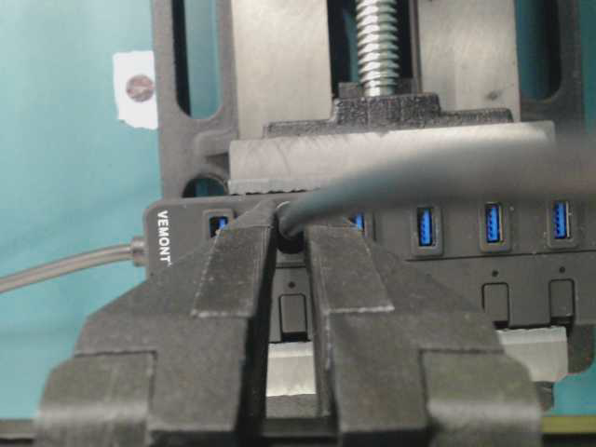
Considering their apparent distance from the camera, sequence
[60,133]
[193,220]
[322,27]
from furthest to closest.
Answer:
[60,133], [322,27], [193,220]

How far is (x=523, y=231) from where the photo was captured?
183 millimetres

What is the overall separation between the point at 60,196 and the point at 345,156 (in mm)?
119

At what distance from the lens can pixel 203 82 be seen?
0.236 metres

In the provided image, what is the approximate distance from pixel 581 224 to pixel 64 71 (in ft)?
0.632

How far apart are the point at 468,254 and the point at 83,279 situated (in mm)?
146

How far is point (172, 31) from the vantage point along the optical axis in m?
0.227

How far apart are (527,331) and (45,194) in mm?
181

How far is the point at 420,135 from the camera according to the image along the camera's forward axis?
183mm

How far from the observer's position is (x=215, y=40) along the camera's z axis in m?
0.236

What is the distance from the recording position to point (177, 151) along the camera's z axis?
0.739 ft

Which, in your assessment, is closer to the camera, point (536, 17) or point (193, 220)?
point (193, 220)

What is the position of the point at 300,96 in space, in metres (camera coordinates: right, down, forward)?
(0.002, -0.046, 0.208)

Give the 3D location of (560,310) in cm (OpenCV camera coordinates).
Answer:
(8.1, 2.4, 18.5)

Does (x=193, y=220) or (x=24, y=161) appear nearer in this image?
(x=193, y=220)

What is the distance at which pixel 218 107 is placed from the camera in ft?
0.774

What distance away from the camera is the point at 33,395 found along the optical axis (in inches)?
9.37

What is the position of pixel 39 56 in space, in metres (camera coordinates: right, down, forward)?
(-0.099, -0.068, 0.234)

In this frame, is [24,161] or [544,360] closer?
[544,360]

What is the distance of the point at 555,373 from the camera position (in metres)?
0.184

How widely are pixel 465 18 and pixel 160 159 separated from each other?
119mm

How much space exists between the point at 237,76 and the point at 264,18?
0.022 m

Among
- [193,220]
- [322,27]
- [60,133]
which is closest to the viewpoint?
[193,220]
